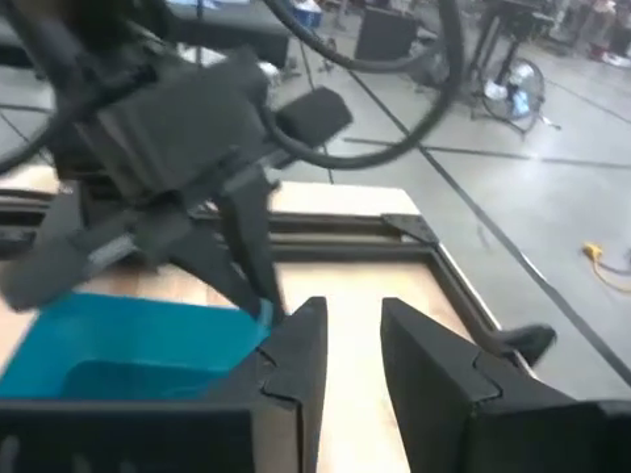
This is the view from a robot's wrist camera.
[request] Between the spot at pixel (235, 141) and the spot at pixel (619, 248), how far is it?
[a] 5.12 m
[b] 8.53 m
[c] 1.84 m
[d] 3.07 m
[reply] [d] 3.07 m
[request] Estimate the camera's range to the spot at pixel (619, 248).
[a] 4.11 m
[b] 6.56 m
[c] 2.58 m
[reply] [c] 2.58 m
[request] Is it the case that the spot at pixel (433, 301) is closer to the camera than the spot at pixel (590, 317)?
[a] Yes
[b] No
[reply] [a] Yes
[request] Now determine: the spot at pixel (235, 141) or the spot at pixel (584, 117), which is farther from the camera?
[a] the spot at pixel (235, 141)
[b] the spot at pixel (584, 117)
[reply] [b] the spot at pixel (584, 117)
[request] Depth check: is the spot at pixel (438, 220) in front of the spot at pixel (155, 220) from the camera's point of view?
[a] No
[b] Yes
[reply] [a] No
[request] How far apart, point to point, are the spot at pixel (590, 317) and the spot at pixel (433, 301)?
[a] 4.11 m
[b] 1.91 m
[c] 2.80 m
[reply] [b] 1.91 m
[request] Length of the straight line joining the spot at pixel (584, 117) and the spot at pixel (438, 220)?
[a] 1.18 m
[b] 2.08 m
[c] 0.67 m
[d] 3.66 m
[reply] [d] 3.66 m
